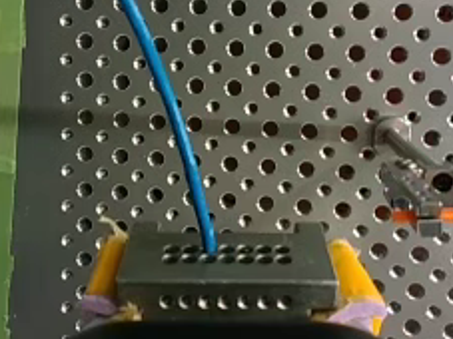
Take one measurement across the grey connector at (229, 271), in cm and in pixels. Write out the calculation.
Physical size ≈ 4.1 cm
Opposite edges: (118, 273), (333, 270)
Size in the image = √((333 - 118)² + (273 - 270)²) = 215 px
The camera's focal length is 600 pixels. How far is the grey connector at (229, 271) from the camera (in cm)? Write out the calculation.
Distance = focal length × physical size / size in the image = 600 × 4.1 / 215 = 11.4 cm
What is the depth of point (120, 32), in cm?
31.4
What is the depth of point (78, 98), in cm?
32.3
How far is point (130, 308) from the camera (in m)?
0.12
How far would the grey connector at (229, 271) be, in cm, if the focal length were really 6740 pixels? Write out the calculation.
Distance = focal length × physical size / size in the image = 6740 × 4.1 / 215 = 128.5 cm
